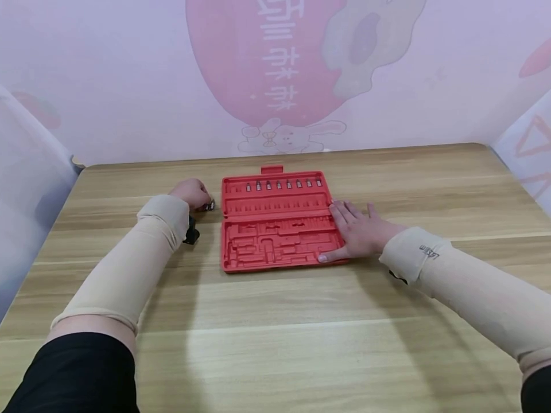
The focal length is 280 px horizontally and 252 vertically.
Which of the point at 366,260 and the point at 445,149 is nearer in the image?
the point at 366,260

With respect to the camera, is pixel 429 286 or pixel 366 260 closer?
pixel 429 286

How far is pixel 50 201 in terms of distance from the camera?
0.567 meters

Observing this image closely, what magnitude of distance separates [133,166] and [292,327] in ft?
1.801

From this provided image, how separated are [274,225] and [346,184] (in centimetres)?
20.1

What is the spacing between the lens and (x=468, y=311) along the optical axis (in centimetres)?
31.6

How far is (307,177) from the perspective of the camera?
0.629m

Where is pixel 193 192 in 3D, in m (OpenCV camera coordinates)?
(-0.149, -0.029, 0.501)

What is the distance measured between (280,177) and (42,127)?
51.4 cm

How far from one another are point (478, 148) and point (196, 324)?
2.598ft

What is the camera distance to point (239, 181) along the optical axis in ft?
2.027

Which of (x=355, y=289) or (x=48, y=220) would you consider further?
(x=48, y=220)

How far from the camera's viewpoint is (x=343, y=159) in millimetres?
690

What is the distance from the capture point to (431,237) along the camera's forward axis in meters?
0.391

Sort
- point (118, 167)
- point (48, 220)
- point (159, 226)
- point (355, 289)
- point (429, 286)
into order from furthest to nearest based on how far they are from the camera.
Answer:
point (118, 167)
point (48, 220)
point (355, 289)
point (159, 226)
point (429, 286)

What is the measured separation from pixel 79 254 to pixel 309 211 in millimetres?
455

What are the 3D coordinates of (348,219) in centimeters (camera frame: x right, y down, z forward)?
(13.6, 2.6, 52.7)

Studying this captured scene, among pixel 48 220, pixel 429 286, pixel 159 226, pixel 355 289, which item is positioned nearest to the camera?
pixel 429 286

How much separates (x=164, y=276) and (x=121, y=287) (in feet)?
0.533

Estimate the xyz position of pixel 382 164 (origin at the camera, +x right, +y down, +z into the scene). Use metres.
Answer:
(0.255, -0.111, 0.677)

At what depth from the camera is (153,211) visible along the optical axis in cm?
42.0

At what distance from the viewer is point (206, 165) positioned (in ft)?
2.290

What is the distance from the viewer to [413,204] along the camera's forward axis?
590 millimetres
